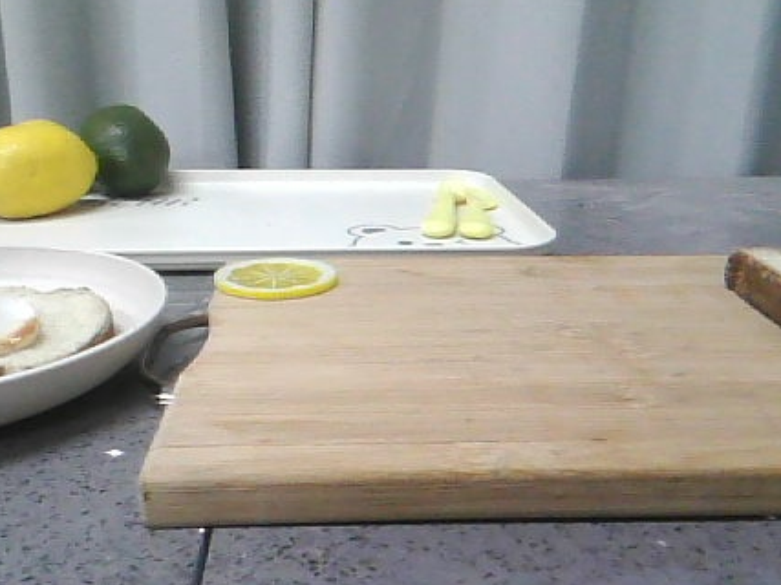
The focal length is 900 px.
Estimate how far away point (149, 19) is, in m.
0.749
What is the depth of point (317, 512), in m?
0.259
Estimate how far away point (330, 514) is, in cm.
25.9
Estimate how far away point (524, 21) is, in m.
0.774
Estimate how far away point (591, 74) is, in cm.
80.2
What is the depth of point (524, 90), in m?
0.790
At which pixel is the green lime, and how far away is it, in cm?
(130, 145), 65.6 cm
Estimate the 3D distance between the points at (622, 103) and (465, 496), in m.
0.713
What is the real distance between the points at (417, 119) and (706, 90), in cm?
25.9
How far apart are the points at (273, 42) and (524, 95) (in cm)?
22.2
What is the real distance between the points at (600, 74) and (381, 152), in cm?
21.1
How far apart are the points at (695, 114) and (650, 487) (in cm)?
66.8
